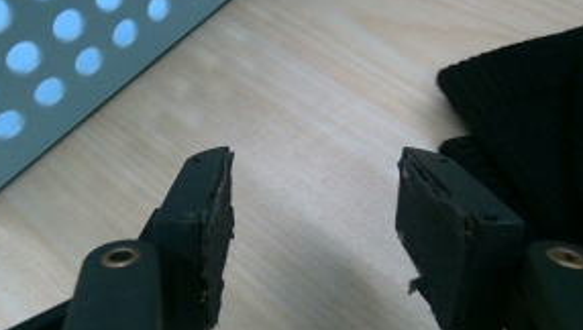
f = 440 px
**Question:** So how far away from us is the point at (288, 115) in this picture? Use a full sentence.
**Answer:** From where the picture was taken, the point at (288, 115) is about 6.0in away.

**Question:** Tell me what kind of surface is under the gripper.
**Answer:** It is a light surface with a wood grain.

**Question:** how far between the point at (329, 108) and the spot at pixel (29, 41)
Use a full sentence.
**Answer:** Between the point at (329, 108) and the spot at pixel (29, 41), the distance is 3.6in.

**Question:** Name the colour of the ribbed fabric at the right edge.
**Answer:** The ribbed fabric is black.

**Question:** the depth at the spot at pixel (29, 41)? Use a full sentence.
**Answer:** Relative to the camera, the spot at pixel (29, 41) sits at a depth of 4.4in.

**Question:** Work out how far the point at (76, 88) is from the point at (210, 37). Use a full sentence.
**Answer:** The distance separating the point at (76, 88) and the point at (210, 37) is roughly 2.2in.

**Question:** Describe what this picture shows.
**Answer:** Two dark, worn gripper fingers are held open above a surface, with a grey panel full of round holes at the upper left and some folded fabric at the right.

